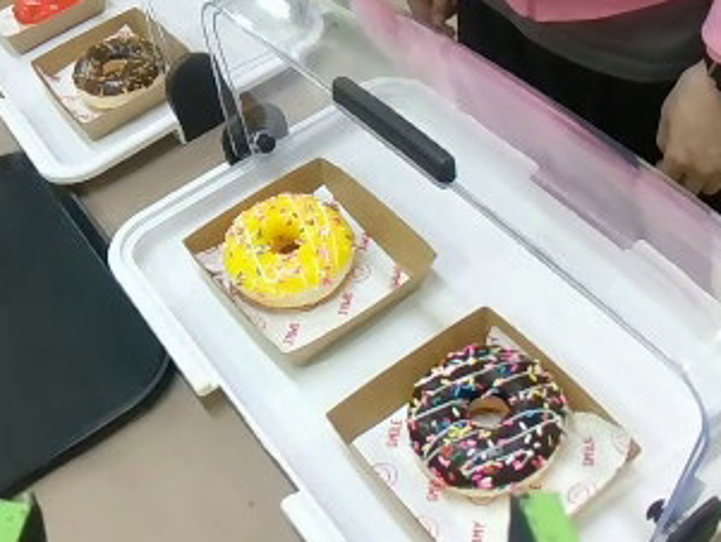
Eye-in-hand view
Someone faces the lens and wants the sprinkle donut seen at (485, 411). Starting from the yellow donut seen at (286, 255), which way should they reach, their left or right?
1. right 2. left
2.
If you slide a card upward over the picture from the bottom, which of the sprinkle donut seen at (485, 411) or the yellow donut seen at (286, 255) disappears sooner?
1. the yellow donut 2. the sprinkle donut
2.
